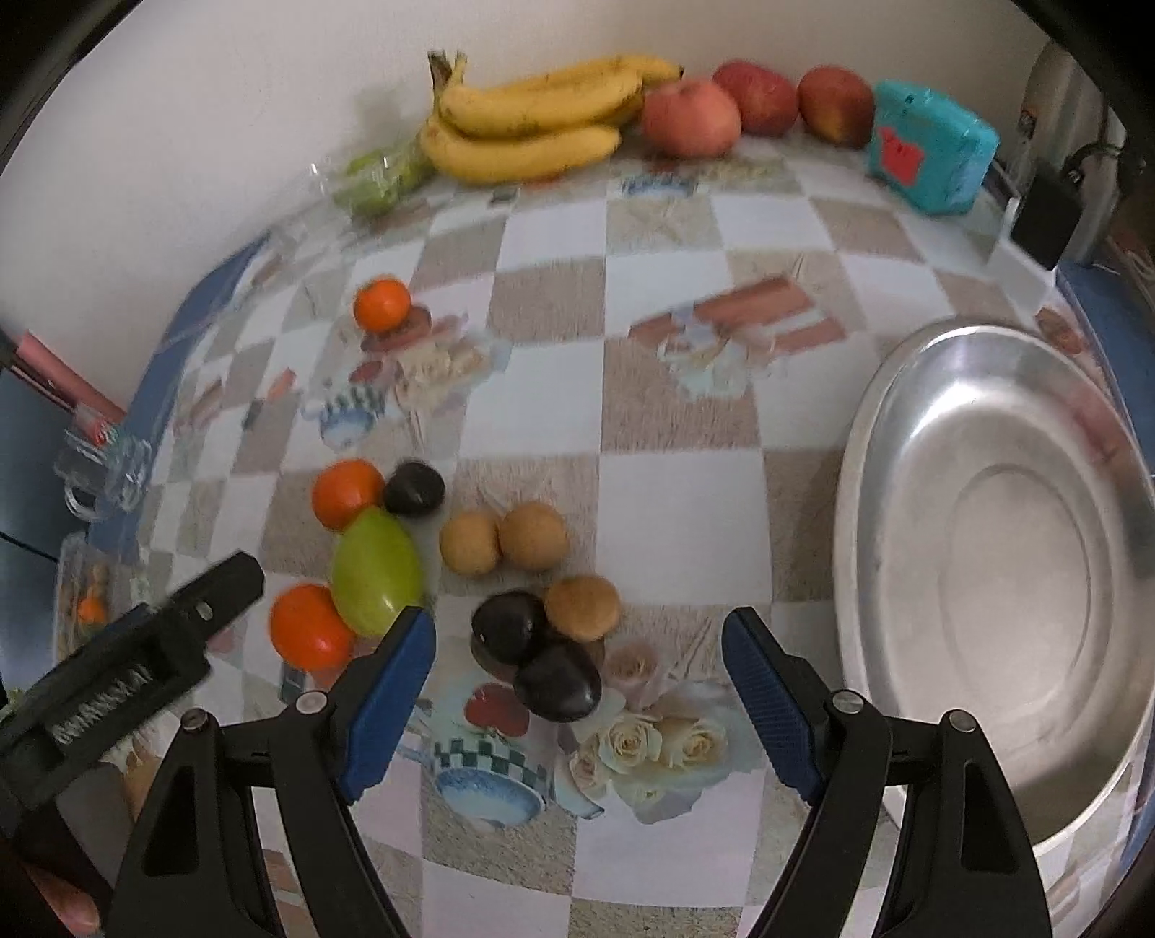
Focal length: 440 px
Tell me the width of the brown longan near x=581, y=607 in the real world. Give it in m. 0.026 metres.
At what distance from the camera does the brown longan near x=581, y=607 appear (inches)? 5.7 inches.
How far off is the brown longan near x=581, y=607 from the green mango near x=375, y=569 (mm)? 79 millimetres.
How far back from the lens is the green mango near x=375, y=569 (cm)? 15.4 centimetres.
